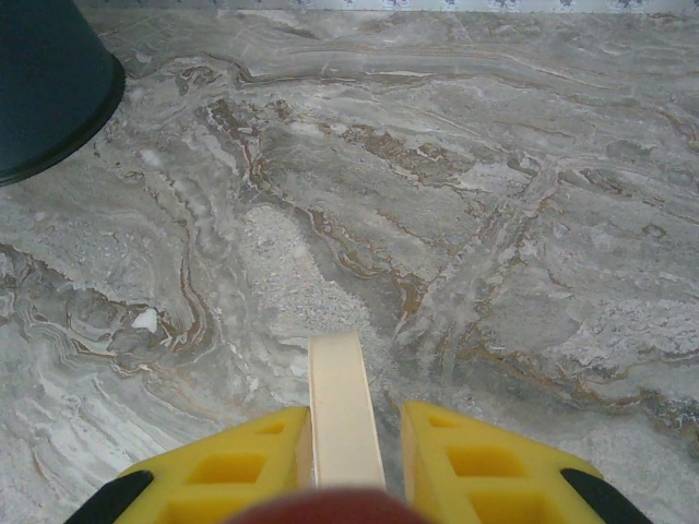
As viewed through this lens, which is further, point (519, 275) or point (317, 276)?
point (317, 276)

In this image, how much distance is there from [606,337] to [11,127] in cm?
52.2

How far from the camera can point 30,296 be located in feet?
1.152

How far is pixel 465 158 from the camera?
0.358 metres

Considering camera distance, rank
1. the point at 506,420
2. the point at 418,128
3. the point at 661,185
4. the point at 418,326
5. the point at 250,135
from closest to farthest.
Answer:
the point at 506,420 < the point at 418,326 < the point at 661,185 < the point at 418,128 < the point at 250,135

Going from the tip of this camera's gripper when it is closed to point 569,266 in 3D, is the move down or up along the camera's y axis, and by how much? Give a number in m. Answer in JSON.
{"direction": "up", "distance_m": 0.032}

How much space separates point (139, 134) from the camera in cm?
43.7

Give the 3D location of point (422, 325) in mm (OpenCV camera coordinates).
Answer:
(48, 43, 289)

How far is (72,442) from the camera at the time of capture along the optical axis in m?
0.283

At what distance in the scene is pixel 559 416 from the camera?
249mm

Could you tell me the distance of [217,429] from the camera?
0.899 ft

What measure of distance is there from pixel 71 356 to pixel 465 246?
0.305 metres

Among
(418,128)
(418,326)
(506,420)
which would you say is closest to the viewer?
(506,420)

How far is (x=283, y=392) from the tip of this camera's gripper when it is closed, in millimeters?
199

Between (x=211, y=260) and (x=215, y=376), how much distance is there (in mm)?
96

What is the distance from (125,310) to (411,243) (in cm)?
22.8

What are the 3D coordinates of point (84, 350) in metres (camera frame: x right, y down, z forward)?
(-0.200, 0.067, 0.318)

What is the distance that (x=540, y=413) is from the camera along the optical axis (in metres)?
0.251

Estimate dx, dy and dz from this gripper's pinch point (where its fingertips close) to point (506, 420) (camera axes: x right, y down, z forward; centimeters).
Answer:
(9.1, 5.9, 15.8)

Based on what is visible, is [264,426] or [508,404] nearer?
[264,426]

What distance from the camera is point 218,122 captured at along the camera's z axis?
428mm

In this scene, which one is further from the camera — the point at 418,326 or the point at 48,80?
the point at 48,80

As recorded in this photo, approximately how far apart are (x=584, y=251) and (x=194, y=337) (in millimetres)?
286

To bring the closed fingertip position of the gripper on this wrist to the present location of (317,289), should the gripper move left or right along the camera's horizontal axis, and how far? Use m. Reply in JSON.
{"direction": "left", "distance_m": 0.026}

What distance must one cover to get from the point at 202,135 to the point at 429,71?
23.4 centimetres

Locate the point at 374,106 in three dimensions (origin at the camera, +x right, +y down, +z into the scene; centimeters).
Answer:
(2.2, -14.9, 40.6)

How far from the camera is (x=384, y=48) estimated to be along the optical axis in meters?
0.450
